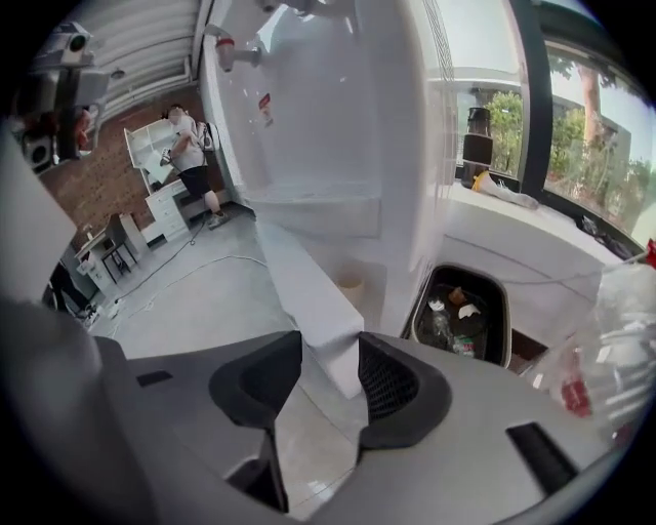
[request] Which of the spot at pixel (450, 349) and the spot at pixel (279, 171) is at the front, depth-wise?
[reply] the spot at pixel (279, 171)
[request] Which of the spot at pixel (187, 246) and the spot at pixel (213, 284) is at the front, depth-wise?
[reply] the spot at pixel (213, 284)
[request] Which of the spot at pixel (303, 173) and the spot at pixel (271, 306) is at the front, depth-wise?
[reply] the spot at pixel (303, 173)
[request] In this picture, how far from the camera is the spot at pixel (220, 250)? Give it in millimeters.
[reply] 1121 mm
[request] Based on this photo, what's the distance between the spot at pixel (213, 284) and the spot at pixel (187, 246)? Give it in millimeters.
[reply] 1069 mm
